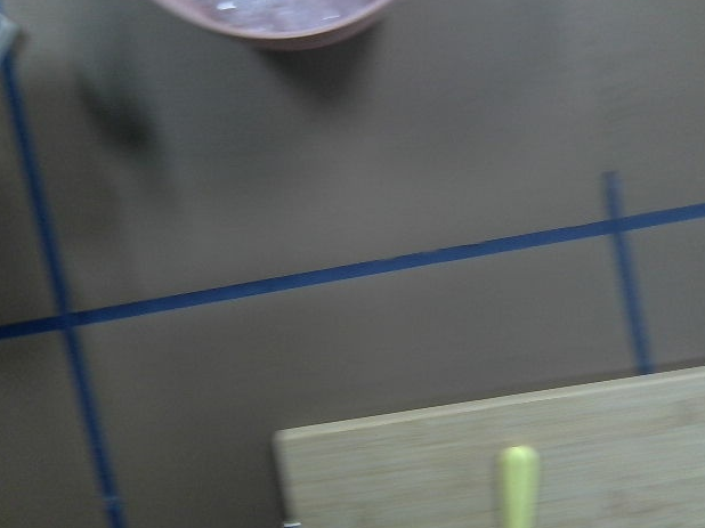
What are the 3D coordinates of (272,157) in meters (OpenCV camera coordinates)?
(-0.056, -0.074, 0.373)

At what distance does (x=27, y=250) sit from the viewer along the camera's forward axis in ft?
1.24

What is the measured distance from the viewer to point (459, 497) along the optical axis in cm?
37.1

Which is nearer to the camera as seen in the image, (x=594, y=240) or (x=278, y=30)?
(x=278, y=30)

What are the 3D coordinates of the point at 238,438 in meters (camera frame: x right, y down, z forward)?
(-0.081, 0.125, 0.381)

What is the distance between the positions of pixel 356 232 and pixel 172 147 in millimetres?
141

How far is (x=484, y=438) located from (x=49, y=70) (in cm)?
39.8

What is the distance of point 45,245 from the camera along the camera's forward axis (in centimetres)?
37.6

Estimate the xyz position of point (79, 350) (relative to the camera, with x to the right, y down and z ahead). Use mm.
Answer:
(-195, 62, 379)

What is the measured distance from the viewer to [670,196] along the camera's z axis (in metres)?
0.37

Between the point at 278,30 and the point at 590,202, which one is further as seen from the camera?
the point at 590,202

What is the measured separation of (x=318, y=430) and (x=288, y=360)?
53mm

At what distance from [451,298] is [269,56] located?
0.21 metres

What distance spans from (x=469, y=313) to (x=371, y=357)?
0.08 m

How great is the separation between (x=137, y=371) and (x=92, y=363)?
32 millimetres

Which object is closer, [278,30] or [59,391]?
[278,30]

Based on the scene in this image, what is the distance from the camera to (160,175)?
0.37 metres

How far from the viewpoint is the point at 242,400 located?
0.38 metres

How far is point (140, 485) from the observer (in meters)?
0.38

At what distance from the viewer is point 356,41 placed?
36.9 cm

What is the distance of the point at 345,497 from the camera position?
14.46 inches
